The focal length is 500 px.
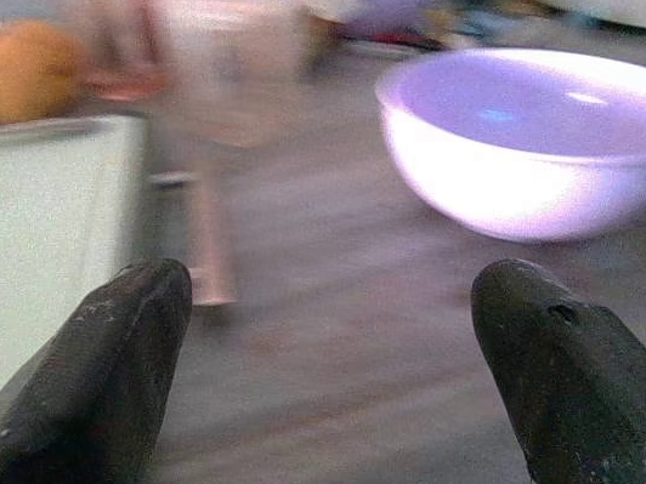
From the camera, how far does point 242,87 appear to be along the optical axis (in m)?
0.312

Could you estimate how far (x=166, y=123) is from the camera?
0.363 meters

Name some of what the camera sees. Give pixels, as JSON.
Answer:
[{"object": "bowl", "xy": [542, 136]}]

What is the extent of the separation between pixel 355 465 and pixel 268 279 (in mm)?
94

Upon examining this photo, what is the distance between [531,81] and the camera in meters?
0.274

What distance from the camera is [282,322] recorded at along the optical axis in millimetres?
200

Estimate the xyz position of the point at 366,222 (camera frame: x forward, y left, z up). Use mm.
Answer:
(257, -22, 10)

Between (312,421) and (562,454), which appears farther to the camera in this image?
(312,421)

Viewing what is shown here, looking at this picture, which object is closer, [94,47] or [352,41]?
[94,47]

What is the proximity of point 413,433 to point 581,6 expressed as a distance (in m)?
0.593

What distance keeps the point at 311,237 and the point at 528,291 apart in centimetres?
16.8

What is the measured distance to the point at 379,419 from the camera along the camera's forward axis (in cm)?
16.3

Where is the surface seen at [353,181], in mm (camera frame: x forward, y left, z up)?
(292, -18, 36)

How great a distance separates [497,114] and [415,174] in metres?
0.079

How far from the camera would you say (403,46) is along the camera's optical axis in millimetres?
485

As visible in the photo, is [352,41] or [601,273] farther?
[352,41]

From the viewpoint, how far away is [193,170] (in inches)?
10.89

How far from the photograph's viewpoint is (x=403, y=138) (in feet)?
0.712
